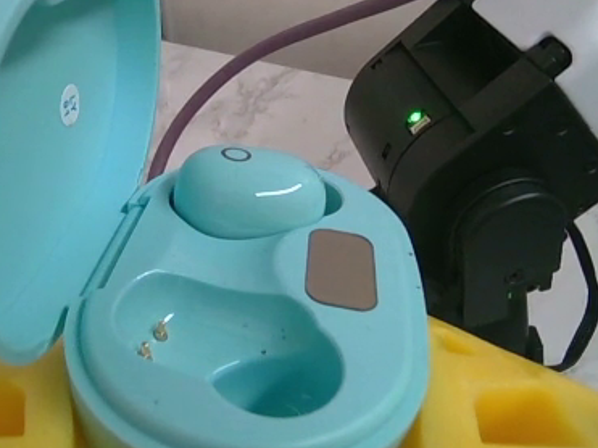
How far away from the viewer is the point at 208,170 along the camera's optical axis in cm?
8.2

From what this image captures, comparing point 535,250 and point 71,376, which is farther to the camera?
point 535,250

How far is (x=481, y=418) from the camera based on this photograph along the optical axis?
70 mm

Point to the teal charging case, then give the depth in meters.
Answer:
(247, 377), 0.070 meters

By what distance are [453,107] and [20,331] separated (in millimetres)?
159

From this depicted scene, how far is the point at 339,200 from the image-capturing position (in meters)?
0.093

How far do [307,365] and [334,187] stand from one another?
1.29 inches

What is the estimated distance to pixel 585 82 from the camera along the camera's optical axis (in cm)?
17.8

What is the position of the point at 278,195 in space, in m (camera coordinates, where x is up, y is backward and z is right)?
(0.004, -0.082, -0.003)

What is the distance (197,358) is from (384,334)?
2.0 centimetres

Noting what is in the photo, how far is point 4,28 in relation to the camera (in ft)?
0.145

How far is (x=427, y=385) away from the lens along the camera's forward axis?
0.217 feet

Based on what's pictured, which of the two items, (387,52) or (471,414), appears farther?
(387,52)

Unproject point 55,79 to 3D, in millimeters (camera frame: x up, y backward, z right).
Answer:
(18, -73, -30)

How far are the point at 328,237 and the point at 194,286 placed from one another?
0.019m

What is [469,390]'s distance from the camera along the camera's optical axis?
0.068m

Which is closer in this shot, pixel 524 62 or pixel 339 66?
pixel 524 62

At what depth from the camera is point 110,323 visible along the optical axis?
0.065 metres
